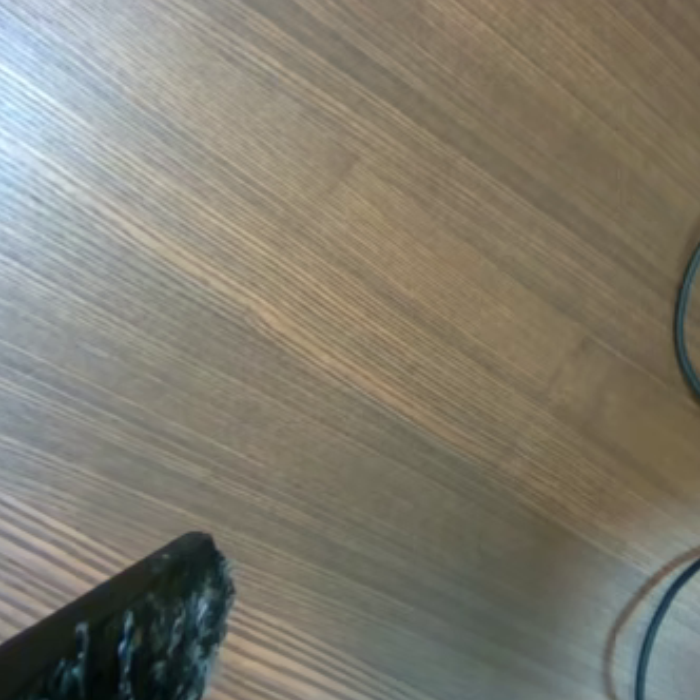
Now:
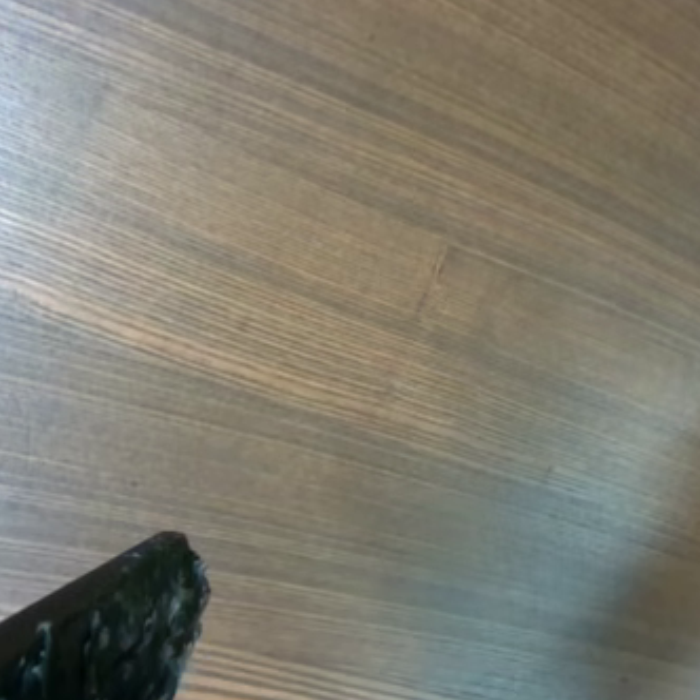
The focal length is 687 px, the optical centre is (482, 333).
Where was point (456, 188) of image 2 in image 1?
[598, 288]
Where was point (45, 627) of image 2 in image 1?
on the gripper
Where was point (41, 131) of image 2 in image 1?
[300, 183]
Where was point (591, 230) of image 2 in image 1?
[695, 343]
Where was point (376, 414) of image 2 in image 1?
[498, 465]
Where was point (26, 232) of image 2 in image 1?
[269, 261]
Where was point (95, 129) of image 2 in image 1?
[340, 189]
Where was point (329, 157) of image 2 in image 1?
[508, 244]
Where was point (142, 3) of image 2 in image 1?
[398, 97]
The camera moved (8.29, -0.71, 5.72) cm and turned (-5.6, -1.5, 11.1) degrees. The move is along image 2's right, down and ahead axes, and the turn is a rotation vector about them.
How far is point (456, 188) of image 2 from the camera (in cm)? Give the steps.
Match in image 1: (598, 288)
Lens distortion: small
Without the rotation = (598, 288) rotated by (5.6, 1.5, -11.1) degrees = (600, 196)
Parallax in x = 600 - 456 = 144 px
Pixels from centre = 600 - 482 = 118 px
Depth = (focal length * move right - pixels from centre * move ahead) / parallax = (687 * 8.29 - 118 * 5.72) / 144 = (5695.23 - 674.96) / 144 = 5020.27 / 144 = 34.9 cm
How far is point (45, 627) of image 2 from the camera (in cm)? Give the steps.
Match in image 1: it moves with the camera, so can't triangulate
Depth: about 6.5 cm
